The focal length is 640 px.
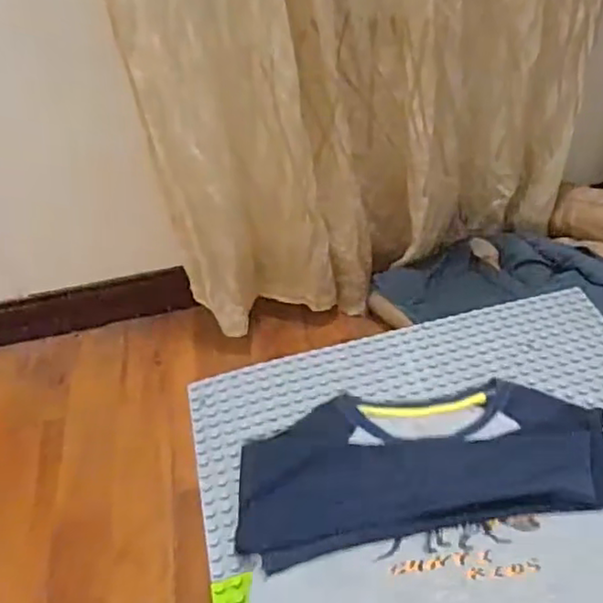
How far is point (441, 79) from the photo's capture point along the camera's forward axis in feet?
3.219

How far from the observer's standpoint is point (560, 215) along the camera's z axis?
119.4 cm

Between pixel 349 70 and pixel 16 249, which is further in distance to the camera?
pixel 16 249

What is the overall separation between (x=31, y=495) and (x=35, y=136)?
0.830m

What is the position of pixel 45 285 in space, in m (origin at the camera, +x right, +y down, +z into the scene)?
(-0.590, -0.027, 1.632)

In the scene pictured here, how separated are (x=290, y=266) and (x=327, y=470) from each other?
0.558 meters

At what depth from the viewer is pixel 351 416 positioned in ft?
2.230

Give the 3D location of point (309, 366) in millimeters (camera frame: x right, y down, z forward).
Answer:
(12, 78, 755)

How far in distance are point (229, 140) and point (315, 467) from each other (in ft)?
1.866

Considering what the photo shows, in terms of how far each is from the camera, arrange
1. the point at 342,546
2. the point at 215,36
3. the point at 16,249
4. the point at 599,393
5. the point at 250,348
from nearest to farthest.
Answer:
the point at 342,546
the point at 599,393
the point at 215,36
the point at 250,348
the point at 16,249

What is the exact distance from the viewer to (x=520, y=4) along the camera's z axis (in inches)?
39.03

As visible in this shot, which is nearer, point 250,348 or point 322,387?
point 322,387

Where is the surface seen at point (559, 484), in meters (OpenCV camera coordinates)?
(0.249, 0.177, 0.577)

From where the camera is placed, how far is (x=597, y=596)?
0.433m

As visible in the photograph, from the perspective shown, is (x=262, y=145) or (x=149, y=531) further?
(x=262, y=145)

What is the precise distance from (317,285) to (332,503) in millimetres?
606

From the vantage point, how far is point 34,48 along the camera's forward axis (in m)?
1.467

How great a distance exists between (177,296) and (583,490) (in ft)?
3.068

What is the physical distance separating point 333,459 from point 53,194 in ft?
3.945

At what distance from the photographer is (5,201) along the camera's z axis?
150.7 centimetres

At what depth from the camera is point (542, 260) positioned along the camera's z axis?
3.669 feet

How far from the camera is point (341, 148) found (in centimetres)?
103.3

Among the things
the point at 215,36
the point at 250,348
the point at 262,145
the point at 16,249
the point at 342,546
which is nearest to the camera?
the point at 342,546
